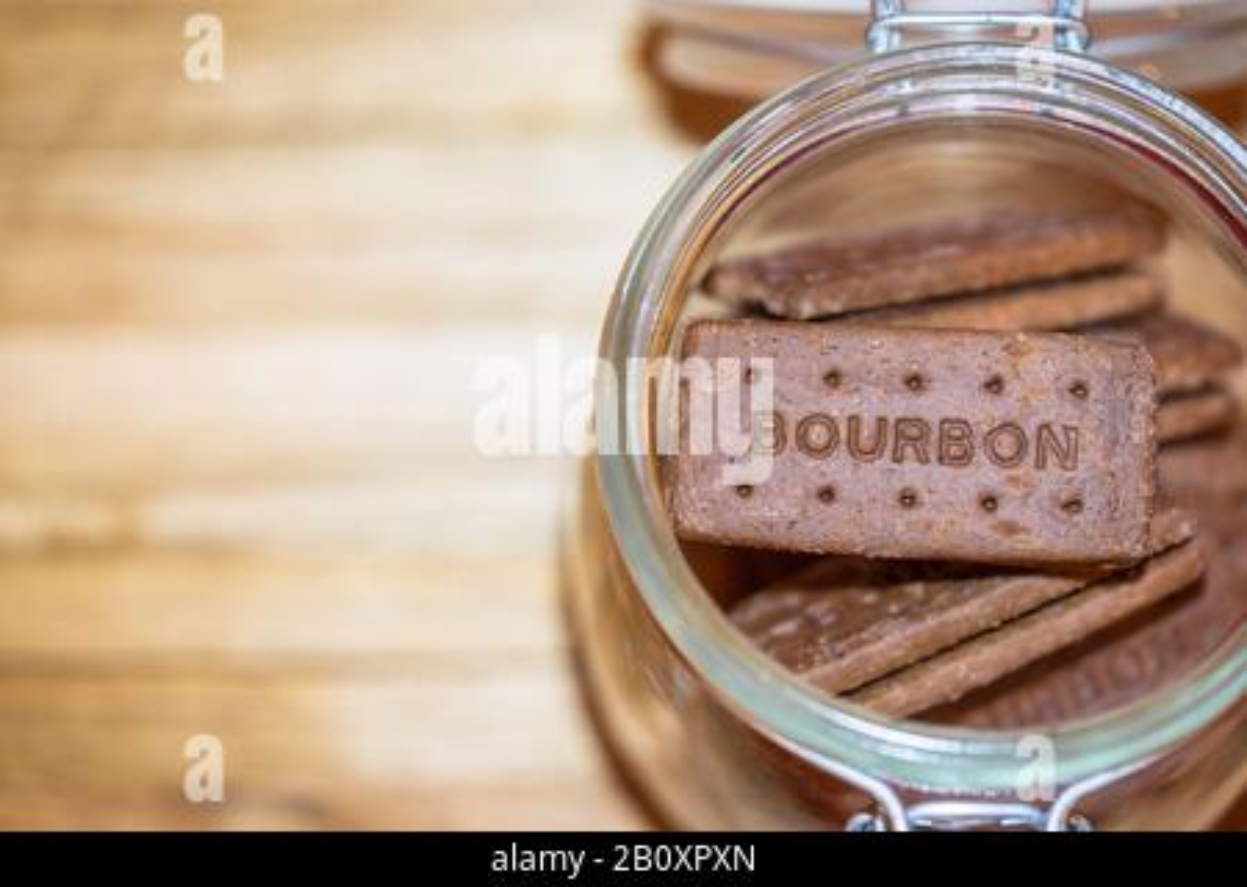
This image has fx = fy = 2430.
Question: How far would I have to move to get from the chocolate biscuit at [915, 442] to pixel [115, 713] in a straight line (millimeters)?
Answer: Around 153 millimeters.

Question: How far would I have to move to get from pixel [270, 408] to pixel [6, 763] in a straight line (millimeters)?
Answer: Around 72 millimeters.

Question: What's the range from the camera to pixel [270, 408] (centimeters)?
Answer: That's 40.0 centimeters.

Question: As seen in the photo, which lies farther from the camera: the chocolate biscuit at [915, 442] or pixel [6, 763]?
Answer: Looks like pixel [6, 763].

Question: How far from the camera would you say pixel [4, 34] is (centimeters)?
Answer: Estimated at 40.9 centimeters.

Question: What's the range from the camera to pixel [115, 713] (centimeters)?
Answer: Approximately 39.7 centimeters.

